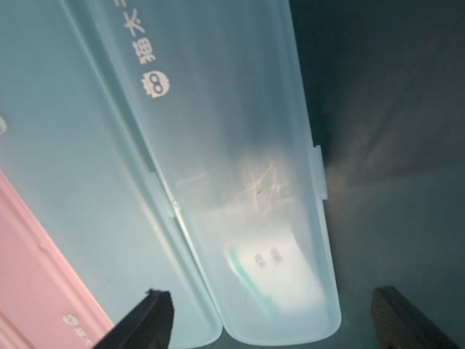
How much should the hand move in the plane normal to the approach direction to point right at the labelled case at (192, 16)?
You'd move 3.4 centimetres to the left and 9.5 centimetres up.
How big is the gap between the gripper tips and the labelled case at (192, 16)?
I estimate 11.3 centimetres.
